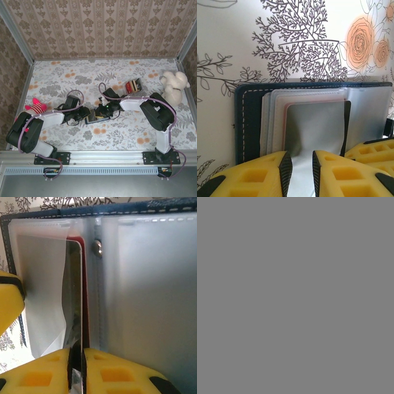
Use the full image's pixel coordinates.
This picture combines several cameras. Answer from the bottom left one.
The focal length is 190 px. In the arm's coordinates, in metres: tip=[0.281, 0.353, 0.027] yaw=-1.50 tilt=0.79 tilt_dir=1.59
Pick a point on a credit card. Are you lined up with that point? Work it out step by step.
Credit card: pixel (75, 280)
Going straight down, the gripper lands at: (86, 348)
Error right in the picture ~ -0.009 m
Error up in the picture ~ 0.036 m
Picture right, in the arm's axes = (cos(yaw), sin(yaw)) = (cos(-1.50), sin(-1.50)) = (0.071, -0.997)
Picture up, in the arm's axes = (-sin(yaw), cos(yaw)) = (0.997, 0.071)
Move = error right * picture right + error up * picture up = -0.009 * (0.071, -0.997) + 0.036 * (0.997, 0.071) = (0.035, 0.012) m
Goal = tip + move = (0.281, 0.353) + (0.035, 0.012) = (0.316, 0.365) m
Length of the move = sqrt(0.035**2 + 0.012**2) = 0.037 m
Lined up (within 0.02 m)? 0.037 >= 0.02, so no
